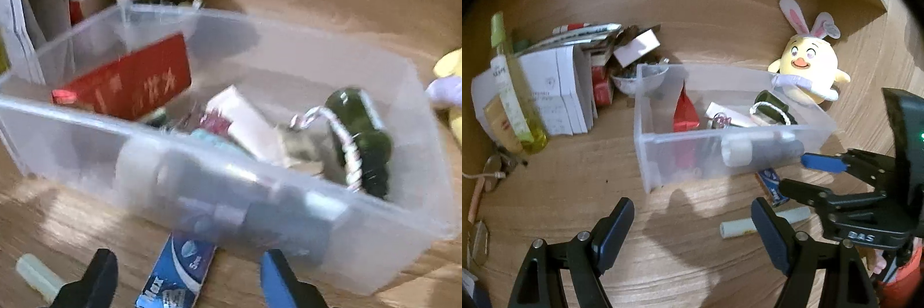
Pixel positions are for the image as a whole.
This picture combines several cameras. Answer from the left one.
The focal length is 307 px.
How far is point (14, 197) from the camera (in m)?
0.202
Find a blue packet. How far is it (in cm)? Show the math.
Pixel: (178, 281)
Endpoints: (152, 270), (201, 289)
Span in the image = √((201 - 152)² + (289 - 270)²) = 53 px
Actual span ≈ 2.7 cm
Depth = focal length × actual span / span in the image = 307 × 2.7 / 53 = 15.6 cm
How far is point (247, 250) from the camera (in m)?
0.156
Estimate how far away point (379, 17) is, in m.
0.251
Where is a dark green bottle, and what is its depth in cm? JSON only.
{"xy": [356, 119], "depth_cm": 17.6}
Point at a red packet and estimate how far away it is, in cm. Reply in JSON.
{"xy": [138, 85], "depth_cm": 22.1}
